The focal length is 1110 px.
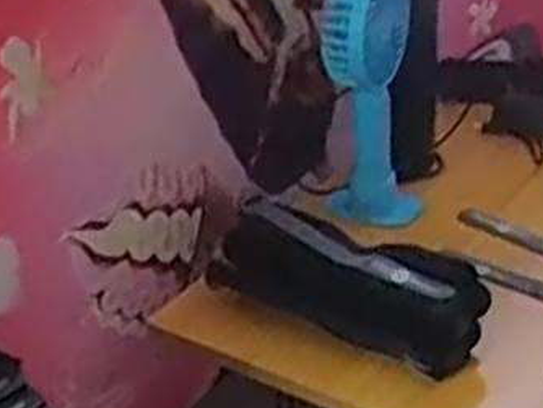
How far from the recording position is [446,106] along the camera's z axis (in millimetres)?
1033

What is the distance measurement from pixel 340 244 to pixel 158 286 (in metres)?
0.19

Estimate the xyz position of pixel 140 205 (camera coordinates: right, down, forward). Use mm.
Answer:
(-103, 1, 872)

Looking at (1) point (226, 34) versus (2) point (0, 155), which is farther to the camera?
(1) point (226, 34)

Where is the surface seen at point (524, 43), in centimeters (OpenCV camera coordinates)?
(28.0, -17.8, 124.1)

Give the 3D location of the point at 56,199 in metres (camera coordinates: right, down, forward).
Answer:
(-0.155, -0.003, 0.802)

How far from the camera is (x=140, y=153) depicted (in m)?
0.86

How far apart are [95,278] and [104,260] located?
0.052 ft

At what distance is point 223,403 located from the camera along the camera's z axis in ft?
3.72

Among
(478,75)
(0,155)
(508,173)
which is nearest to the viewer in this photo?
(0,155)

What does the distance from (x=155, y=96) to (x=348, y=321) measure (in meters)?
0.23

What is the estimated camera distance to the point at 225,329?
32.40 inches

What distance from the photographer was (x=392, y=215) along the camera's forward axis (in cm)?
95.2

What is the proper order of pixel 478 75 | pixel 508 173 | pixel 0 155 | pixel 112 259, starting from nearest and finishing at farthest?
pixel 0 155 < pixel 112 259 < pixel 508 173 < pixel 478 75

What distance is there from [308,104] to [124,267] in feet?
0.78

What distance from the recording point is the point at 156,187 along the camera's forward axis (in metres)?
0.89

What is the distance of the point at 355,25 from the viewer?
2.735 feet

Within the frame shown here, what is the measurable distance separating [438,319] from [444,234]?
0.614 feet

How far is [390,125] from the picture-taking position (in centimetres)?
91.7

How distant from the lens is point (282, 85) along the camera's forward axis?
98.4 centimetres

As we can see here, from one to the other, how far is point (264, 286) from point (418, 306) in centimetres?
13.5

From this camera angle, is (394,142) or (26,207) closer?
(26,207)
